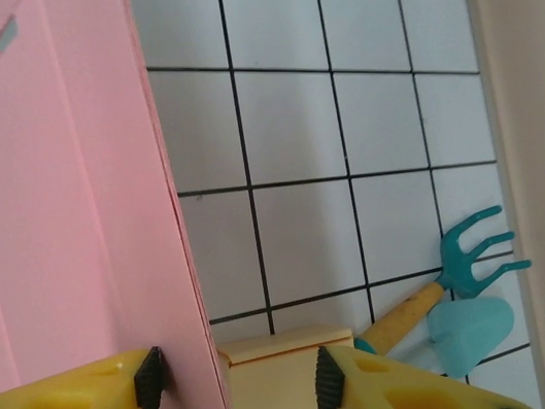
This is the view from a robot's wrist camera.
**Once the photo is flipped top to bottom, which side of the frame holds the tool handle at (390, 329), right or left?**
right

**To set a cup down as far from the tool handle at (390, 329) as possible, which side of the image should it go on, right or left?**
left

